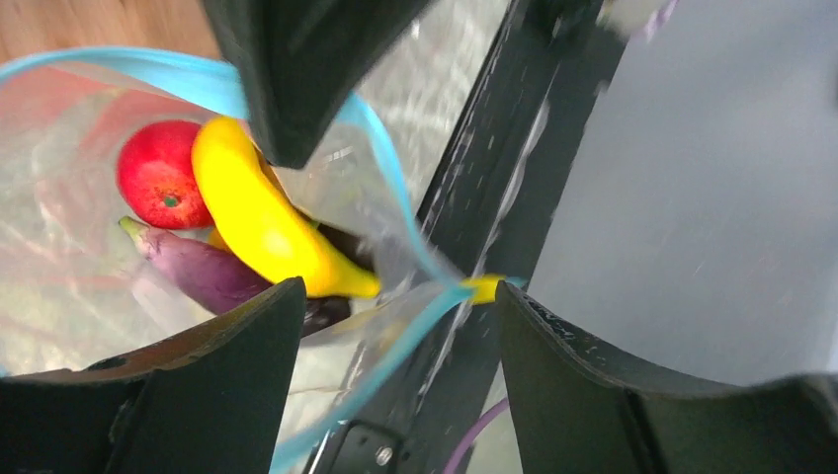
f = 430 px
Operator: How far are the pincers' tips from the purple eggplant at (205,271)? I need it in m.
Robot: 0.166 m from the fingertips.
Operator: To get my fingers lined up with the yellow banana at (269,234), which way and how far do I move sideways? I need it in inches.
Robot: 2.8 in left.
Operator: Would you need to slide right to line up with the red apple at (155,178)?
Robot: no
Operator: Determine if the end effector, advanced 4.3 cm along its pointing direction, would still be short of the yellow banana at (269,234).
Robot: yes
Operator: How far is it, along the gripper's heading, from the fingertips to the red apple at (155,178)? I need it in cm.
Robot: 11.5 cm from the fingertips.
